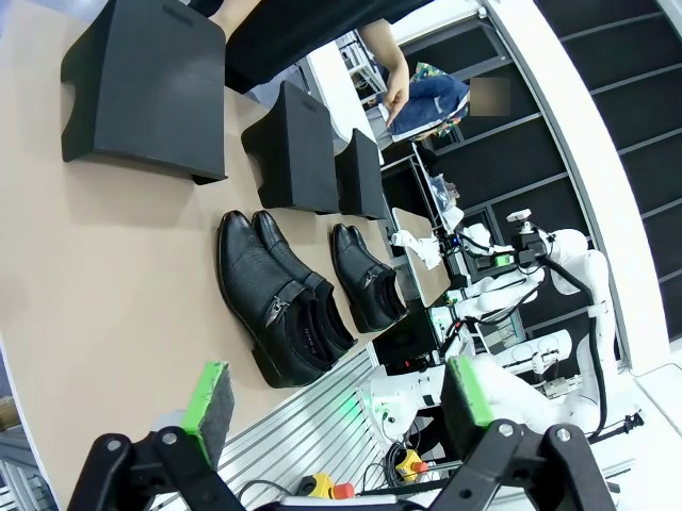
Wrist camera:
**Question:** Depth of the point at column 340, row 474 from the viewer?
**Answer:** approx. 84.4 centimetres

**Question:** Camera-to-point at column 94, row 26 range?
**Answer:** approx. 32.3 centimetres

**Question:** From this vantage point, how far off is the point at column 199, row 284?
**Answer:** approx. 48.3 centimetres

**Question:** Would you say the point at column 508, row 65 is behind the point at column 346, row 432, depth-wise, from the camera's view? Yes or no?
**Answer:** yes

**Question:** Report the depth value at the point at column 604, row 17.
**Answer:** approx. 362.5 centimetres

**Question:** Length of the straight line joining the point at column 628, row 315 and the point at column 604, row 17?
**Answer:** approx. 404.6 centimetres

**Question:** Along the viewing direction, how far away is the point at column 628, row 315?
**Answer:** approx. 386.9 centimetres

